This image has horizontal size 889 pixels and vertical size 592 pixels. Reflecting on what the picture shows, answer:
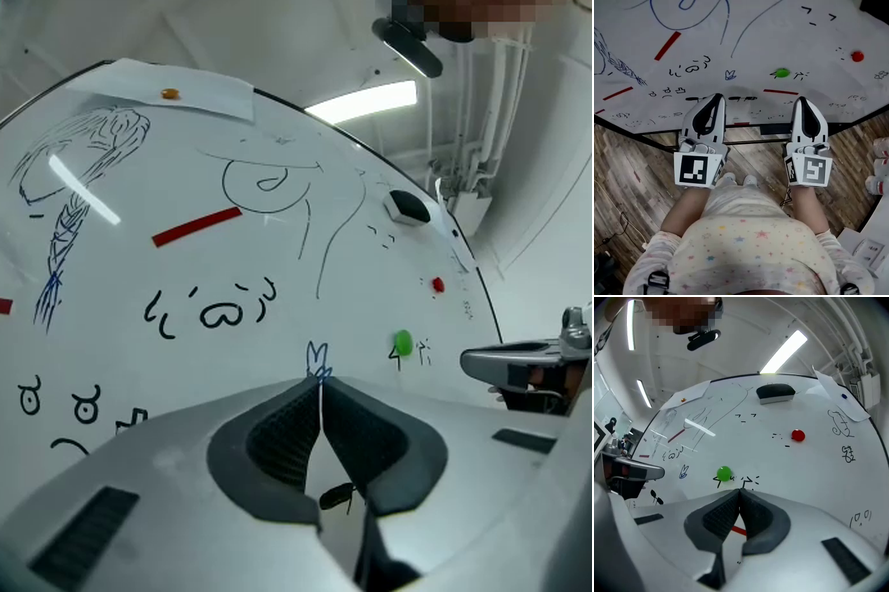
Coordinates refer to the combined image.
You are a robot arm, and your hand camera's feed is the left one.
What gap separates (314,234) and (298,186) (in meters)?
0.074

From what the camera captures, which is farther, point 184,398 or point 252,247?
point 252,247

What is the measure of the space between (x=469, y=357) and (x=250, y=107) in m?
0.480

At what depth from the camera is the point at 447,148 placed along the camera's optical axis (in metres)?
1.574

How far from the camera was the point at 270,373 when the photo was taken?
13.5cm

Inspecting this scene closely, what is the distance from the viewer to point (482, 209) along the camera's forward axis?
1.868 metres

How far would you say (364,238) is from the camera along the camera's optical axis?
0.243 m

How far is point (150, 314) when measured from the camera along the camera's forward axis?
0.114 metres

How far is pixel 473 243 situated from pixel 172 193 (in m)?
4.296

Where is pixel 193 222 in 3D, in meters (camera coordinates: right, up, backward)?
(-0.087, 0.060, -0.148)

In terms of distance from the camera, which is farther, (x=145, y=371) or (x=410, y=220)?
(x=410, y=220)

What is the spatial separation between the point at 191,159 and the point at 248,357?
20.4 cm

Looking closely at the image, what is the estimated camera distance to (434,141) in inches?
63.64

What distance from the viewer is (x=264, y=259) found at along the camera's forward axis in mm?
166

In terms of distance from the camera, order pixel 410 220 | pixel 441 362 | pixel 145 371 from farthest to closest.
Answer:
pixel 410 220 > pixel 441 362 > pixel 145 371

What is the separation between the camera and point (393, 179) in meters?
0.401

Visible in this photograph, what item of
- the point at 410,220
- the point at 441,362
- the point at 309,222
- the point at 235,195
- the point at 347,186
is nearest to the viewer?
the point at 235,195

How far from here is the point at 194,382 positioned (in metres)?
0.113

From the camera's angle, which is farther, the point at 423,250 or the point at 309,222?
the point at 423,250

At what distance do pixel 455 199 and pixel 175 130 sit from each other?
2954mm

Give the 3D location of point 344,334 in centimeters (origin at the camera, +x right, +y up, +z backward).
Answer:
(4.5, -3.6, -17.4)

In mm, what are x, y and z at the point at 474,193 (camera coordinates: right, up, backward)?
(2209, 1269, -1647)

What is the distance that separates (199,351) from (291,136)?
1.099ft
